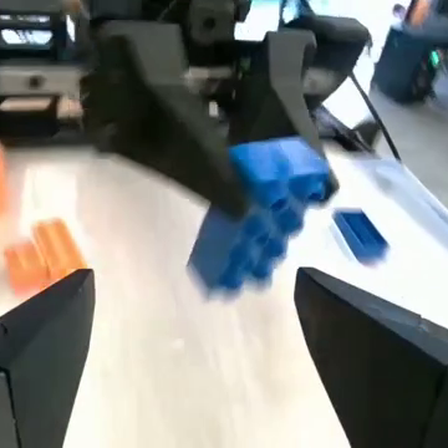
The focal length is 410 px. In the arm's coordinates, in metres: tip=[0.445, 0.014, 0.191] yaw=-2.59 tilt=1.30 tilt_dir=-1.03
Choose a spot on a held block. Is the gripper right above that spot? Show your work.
Held block: at (260, 208)
Where the gripper would land: below the picture
Gap right in the picture ≈ 0.020 m
Gap up in the picture ≈ 0.035 m
Picture right, in the arm's axes = (cos(yaw), sin(yaw)) = (cos(-2.59), sin(-2.59)) = (-0.852, -0.524)
Picture up, in the arm's axes = (-sin(yaw), cos(yaw)) = (0.524, -0.852)
Move = gap right × picture right + gap up × picture up = 0.020 × (-0.852, -0.524) + 0.035 × (0.524, -0.852) = (0.001, -0.040) m
New position = tip + move = (0.445, 0.014) + (0.001, -0.040) = (0.446, -0.026) m
Length of the move = √(0.001² + (-0.040)²) = 0.040 m
Lined up (within 0.02 m)? 0.040 ≥ 0.02, so no
